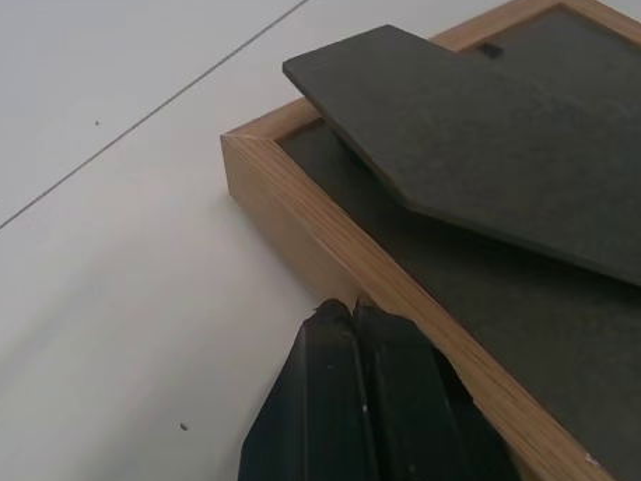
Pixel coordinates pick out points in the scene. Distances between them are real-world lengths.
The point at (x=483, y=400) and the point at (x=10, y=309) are 11 centimeters apart.
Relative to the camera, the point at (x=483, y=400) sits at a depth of 9 centimeters.
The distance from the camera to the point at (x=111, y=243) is 14 centimeters.
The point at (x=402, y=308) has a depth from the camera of 10 centimeters.
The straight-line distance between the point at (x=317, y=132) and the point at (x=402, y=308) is 5 centimeters.
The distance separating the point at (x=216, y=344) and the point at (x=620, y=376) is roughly 8 centimeters.
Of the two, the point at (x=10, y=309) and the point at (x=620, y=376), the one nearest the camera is the point at (x=620, y=376).
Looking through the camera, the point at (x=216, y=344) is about 12 centimeters away.
